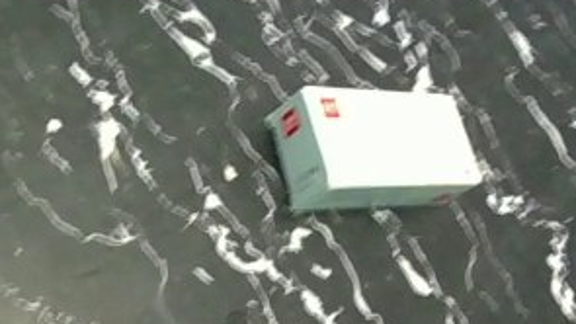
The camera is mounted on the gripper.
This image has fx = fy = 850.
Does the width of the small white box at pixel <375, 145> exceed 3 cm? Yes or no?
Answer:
yes
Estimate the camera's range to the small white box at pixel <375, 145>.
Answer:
44.2 cm.
